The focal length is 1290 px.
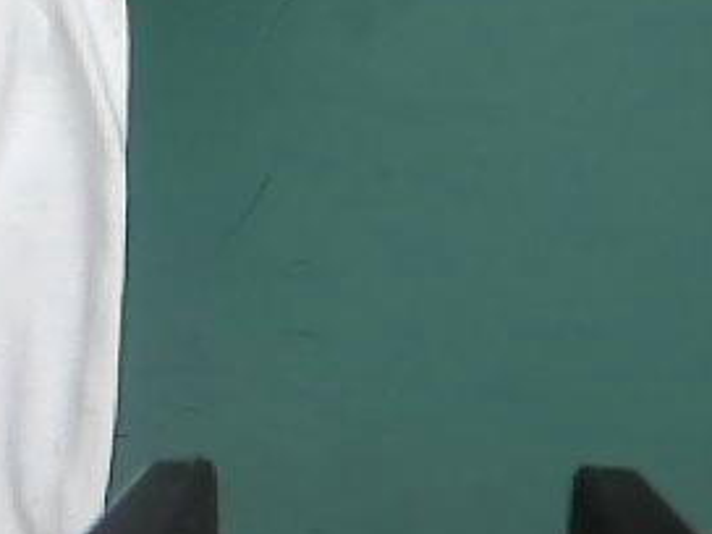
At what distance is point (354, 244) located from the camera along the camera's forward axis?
37.3 cm

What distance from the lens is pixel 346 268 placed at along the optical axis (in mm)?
371

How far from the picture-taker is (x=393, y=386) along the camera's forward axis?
1.179 feet

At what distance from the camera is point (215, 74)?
0.39 meters

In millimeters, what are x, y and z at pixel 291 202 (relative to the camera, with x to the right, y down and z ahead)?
(-19, -19, 377)

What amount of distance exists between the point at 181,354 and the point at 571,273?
11.4 cm

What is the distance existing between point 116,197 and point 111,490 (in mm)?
84

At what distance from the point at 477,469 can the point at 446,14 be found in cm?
14.2

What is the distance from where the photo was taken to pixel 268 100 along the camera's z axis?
15.26 inches

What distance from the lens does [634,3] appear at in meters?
0.41

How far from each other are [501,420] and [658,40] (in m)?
0.13

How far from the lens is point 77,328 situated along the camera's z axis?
0.36m

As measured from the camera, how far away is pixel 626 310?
372 mm

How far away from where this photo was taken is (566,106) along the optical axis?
0.39m

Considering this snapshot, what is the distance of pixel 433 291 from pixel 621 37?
105 mm

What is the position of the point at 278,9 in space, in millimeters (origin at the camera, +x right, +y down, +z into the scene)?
(-24, -80, 399)

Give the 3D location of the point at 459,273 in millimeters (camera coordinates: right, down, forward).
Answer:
(30, 2, 372)

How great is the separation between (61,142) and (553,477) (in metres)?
0.17
